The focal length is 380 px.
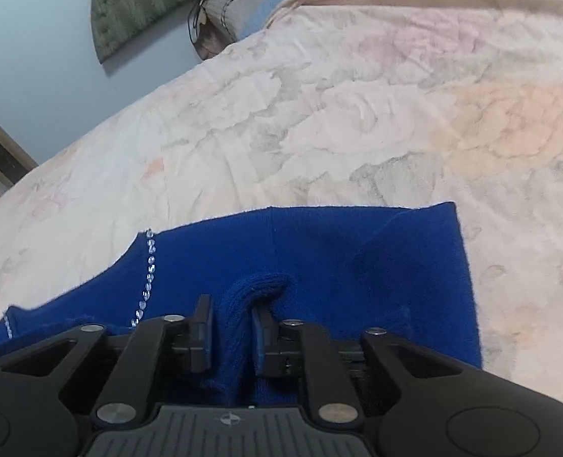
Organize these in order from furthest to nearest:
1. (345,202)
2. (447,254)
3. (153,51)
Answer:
(153,51), (345,202), (447,254)

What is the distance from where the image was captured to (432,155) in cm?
20.5

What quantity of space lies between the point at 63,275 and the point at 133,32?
106.2 centimetres

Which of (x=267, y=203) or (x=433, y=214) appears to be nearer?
(x=433, y=214)

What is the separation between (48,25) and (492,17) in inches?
50.94

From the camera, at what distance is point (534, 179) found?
6.43 inches

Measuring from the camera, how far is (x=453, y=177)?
0.190m

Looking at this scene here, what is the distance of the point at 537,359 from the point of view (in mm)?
121

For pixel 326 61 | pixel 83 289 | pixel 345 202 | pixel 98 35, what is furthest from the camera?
pixel 98 35

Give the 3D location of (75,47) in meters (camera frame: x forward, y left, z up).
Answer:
(1.039, 0.688, 0.622)

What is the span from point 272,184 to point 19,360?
0.675 feet

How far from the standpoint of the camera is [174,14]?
1.091 m

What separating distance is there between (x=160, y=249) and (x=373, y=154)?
15.5 centimetres

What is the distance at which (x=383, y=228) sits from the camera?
0.173 meters

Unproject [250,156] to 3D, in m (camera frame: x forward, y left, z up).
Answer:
(0.286, 0.024, 0.055)

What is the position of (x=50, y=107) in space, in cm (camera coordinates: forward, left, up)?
(113.5, 82.9, 44.3)

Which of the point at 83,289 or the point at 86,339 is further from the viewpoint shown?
the point at 83,289

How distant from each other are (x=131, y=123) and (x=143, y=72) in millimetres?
884

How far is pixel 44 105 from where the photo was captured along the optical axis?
1121mm

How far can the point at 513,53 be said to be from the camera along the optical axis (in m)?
0.217

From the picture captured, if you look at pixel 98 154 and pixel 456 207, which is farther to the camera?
pixel 98 154

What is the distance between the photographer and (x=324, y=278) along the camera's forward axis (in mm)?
182

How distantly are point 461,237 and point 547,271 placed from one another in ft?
0.150
